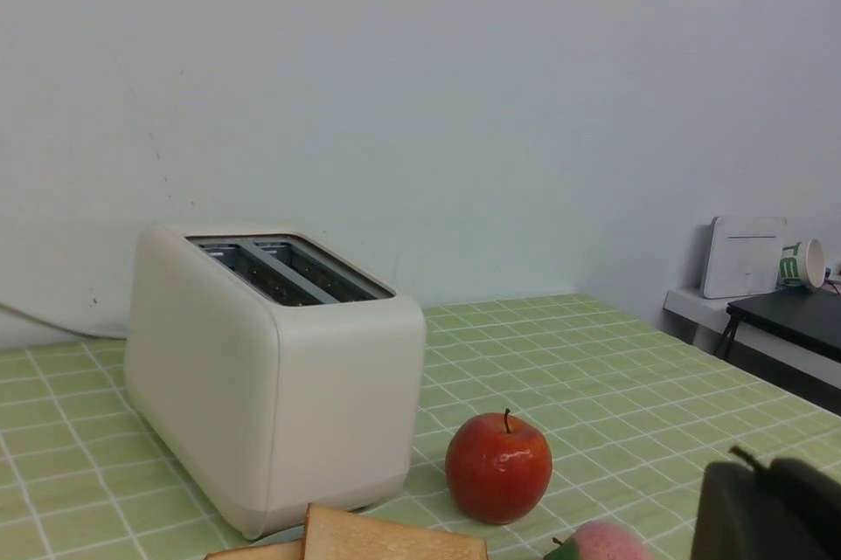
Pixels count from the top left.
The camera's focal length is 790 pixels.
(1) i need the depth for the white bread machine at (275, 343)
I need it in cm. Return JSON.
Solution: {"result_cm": 45.9}
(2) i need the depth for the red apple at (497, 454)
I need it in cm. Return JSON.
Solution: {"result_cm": 56.7}
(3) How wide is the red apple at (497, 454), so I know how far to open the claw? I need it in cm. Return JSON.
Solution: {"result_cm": 8.0}
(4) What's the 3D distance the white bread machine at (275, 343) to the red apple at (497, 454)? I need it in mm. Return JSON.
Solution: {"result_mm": 192}
